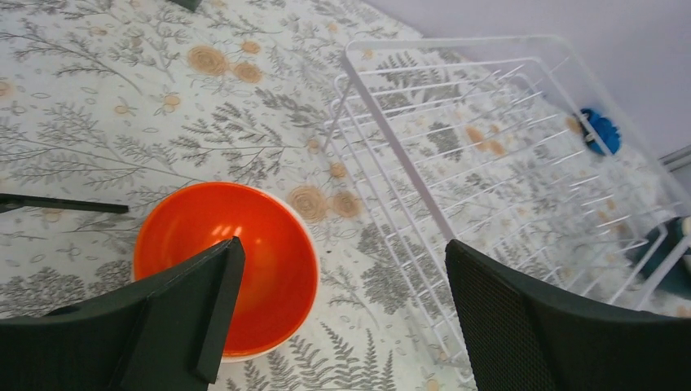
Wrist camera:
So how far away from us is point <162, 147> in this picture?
29.8 cm

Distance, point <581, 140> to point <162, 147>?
68.5 cm

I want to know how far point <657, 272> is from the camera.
34.8 cm

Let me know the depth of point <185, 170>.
29.8 cm

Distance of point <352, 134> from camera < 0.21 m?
No

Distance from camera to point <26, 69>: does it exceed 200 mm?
Yes

